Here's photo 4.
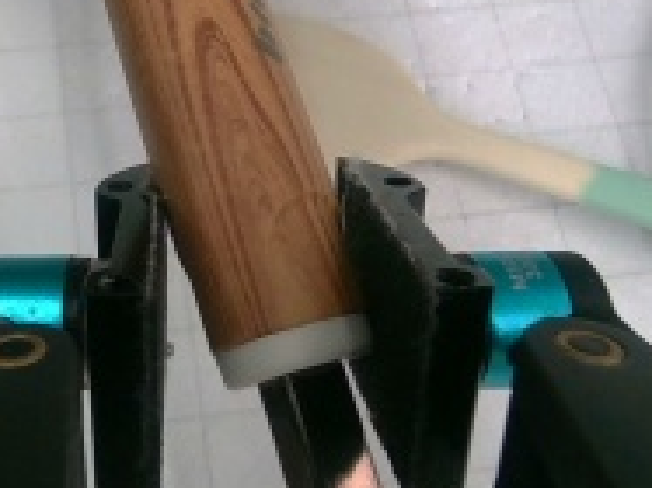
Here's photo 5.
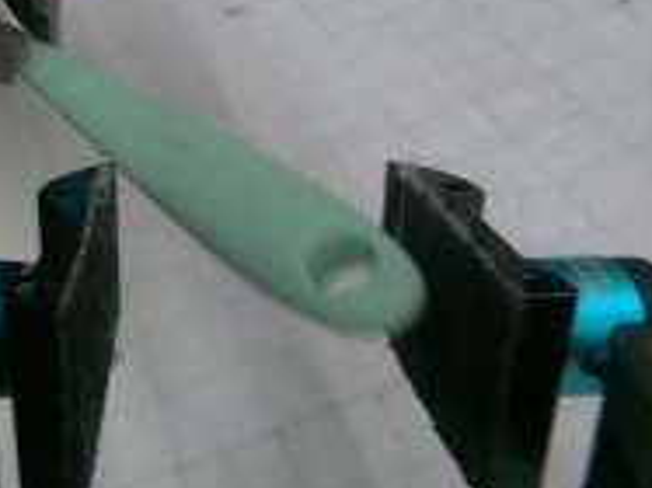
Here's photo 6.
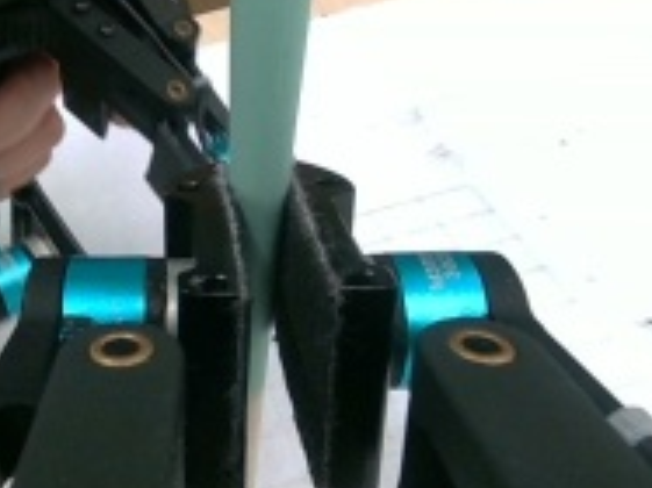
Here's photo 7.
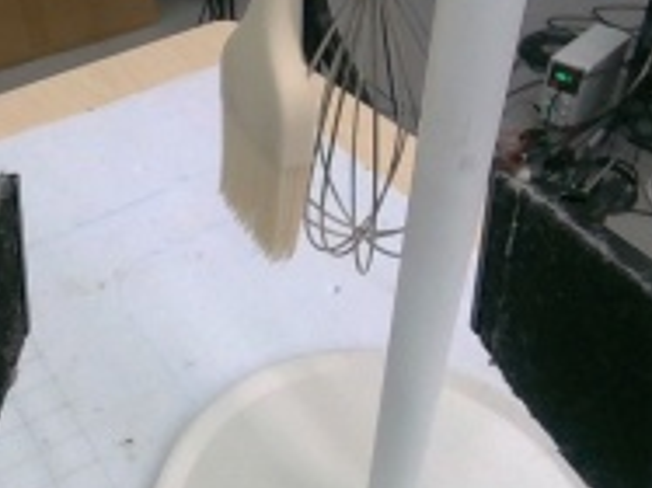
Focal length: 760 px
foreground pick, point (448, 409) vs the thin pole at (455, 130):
thin pole at (455, 130)
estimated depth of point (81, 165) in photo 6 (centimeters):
40.3
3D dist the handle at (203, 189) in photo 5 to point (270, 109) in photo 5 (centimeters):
15.4
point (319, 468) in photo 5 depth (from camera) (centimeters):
17.1
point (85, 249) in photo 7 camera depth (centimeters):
47.8
